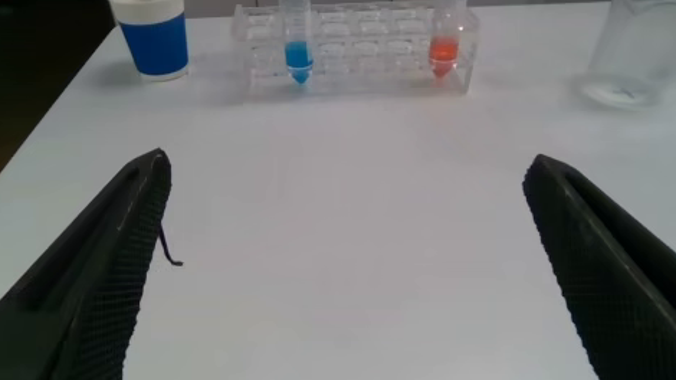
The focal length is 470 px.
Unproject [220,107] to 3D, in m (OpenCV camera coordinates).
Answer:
(-0.119, -0.084, 0.463)

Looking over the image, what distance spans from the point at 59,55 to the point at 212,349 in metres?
2.480

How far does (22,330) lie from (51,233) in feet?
1.025

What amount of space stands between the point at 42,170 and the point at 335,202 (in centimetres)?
25.7

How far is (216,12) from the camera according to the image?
130.2 centimetres

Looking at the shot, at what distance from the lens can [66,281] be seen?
7.7 centimetres

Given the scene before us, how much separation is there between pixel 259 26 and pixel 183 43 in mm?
100

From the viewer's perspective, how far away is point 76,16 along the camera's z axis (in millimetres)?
2553

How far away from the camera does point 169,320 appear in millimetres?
281

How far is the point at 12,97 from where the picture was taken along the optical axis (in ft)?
6.348

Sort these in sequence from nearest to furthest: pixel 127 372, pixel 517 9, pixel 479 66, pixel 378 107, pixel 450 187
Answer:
pixel 127 372 → pixel 450 187 → pixel 378 107 → pixel 479 66 → pixel 517 9

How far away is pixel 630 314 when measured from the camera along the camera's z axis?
78 mm

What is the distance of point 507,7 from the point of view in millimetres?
663

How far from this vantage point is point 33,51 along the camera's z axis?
88.81 inches

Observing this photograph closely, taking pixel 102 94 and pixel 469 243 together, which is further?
pixel 102 94

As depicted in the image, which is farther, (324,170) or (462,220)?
(324,170)

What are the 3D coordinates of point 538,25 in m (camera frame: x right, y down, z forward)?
(0.260, -0.214, 0.620)

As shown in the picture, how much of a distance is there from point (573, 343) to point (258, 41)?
353 millimetres

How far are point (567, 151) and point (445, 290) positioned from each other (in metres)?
0.196

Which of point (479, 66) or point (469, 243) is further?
point (479, 66)

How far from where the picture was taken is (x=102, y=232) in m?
0.086

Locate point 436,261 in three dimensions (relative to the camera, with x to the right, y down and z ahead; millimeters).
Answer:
(66, 48, 321)

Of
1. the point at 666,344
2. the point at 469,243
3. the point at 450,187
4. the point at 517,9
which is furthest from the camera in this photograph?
the point at 517,9
